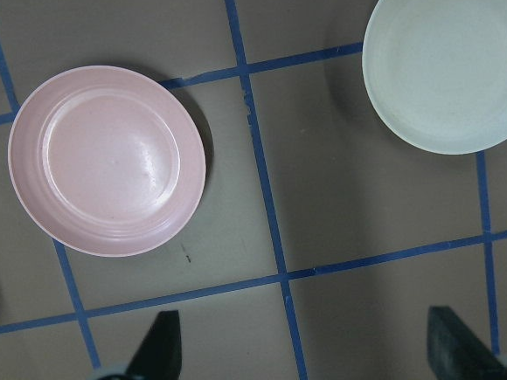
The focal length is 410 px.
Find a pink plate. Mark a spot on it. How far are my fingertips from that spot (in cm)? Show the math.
Where the fingertips would meet: pixel (301, 317), depth ≈ 16.0 cm
Pink plate: pixel (107, 157), depth ≈ 44.3 cm
Forward = object depth - fingertip depth = 44.3 - 16.0 = 28.3 cm
Right of the fingertips ≈ -19.0 cm
Down from the fingertips ≈ -7.3 cm
Straight-line distance = sqrt(forward^2 + right^2 + down^2) = sqrt(28.3^2 + (-19.0)^2 + (-7.3)^2) = 34.9 cm
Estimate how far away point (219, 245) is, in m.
0.470
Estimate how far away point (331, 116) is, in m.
0.442
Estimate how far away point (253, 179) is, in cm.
45.5
